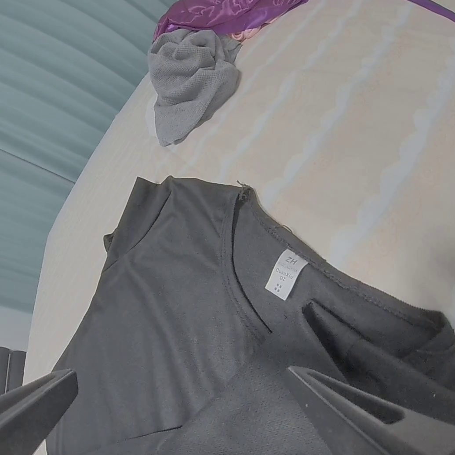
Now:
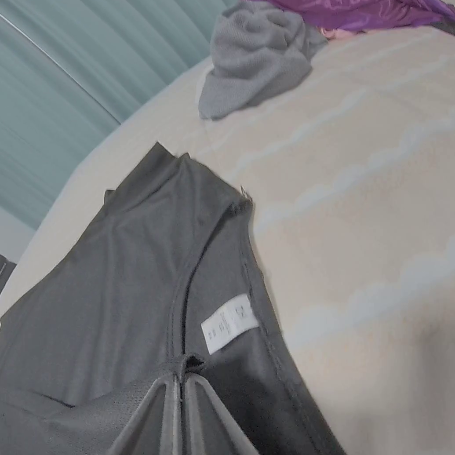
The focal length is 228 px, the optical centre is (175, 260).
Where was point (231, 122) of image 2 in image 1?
[195, 138]
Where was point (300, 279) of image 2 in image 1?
[317, 221]
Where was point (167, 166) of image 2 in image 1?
[156, 193]
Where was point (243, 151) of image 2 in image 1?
[220, 156]
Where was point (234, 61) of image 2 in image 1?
[178, 88]
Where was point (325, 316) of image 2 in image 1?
[348, 234]
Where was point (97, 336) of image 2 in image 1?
[167, 354]
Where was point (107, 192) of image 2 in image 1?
[107, 238]
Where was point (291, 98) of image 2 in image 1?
[237, 102]
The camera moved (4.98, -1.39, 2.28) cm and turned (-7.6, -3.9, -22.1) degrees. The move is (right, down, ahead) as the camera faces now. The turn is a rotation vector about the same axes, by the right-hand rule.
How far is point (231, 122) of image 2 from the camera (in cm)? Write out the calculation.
Match in image 1: (195, 138)
Lens distortion: too large to triangulate
Estimated depth ≈ 25.6 cm
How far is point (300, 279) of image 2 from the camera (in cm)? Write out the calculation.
Match in image 1: (317, 221)
Lens distortion: too large to triangulate
Estimated depth ≈ 11.2 cm
